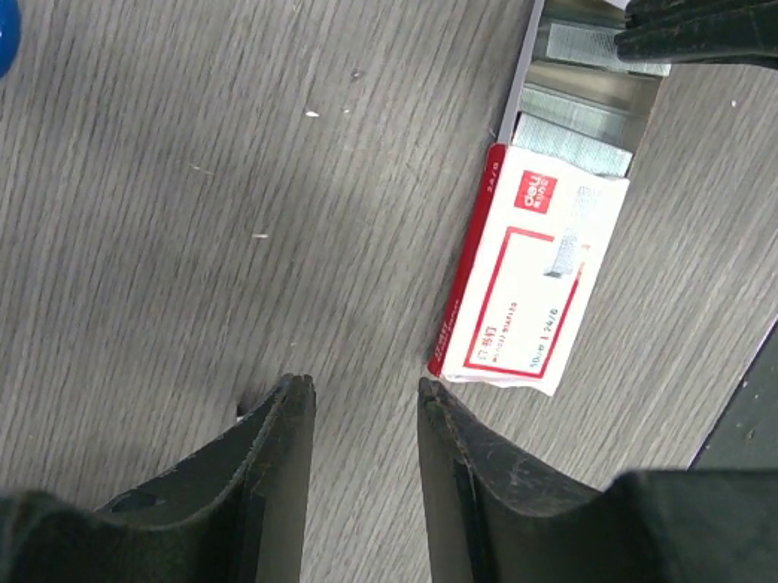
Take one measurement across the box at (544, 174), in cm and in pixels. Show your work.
Actual size ≈ 4.0 cm
Opposite edges: (487, 157), (623, 198)
Size in the image = √((623 - 487)² + (198 - 157)²) = 142 px
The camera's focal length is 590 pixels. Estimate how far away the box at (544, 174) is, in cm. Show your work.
Distance from the camera = focal length × actual size / size in the image = 590 × 4.0 / 142 = 16.6 cm
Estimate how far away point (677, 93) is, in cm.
16.7
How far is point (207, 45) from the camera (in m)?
0.142
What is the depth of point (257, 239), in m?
0.159
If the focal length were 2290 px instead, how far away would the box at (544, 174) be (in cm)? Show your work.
Distance from the camera = focal length × actual size / size in the image = 2290 × 4.0 / 142 = 64.5 cm
